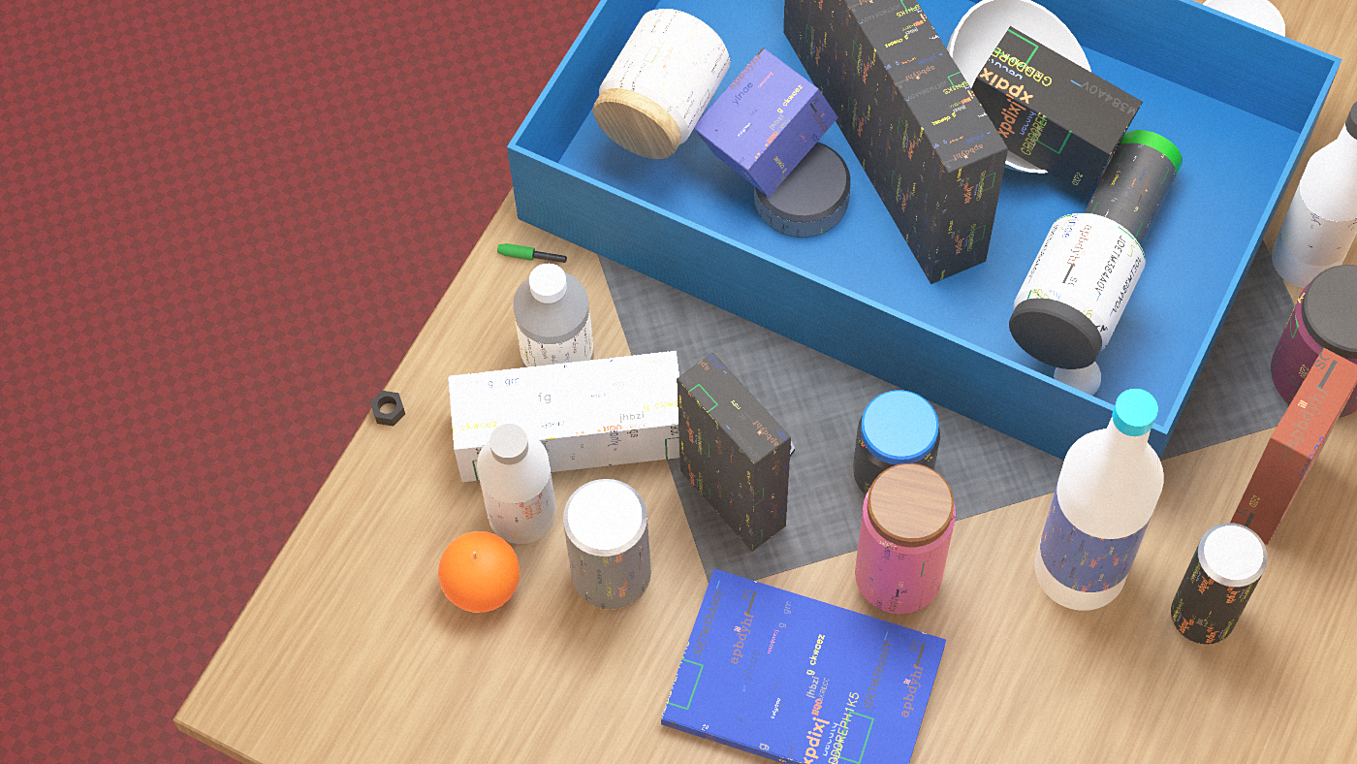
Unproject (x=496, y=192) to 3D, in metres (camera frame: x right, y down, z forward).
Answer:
(-0.227, -0.237, 2.972)

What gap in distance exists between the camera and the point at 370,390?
2851 mm

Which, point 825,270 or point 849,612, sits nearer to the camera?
point 849,612

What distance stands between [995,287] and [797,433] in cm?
22.5

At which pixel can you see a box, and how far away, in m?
(906, 122), 1.972 m

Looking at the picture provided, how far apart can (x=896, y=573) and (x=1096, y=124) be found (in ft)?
1.464

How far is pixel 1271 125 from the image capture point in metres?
2.155

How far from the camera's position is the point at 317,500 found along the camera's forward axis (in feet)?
6.588

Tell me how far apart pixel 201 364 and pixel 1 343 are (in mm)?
248

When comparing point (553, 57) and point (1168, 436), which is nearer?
point (1168, 436)

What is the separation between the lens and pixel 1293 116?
2.136 meters

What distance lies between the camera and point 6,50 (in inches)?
121.30

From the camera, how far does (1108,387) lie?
2040mm

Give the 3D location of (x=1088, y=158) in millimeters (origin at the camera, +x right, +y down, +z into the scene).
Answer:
(353, -192, 2045)

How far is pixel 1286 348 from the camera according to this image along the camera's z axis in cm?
198.4

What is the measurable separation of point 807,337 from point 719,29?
0.340m

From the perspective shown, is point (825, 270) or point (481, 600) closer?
point (481, 600)

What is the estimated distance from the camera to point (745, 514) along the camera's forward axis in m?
1.927
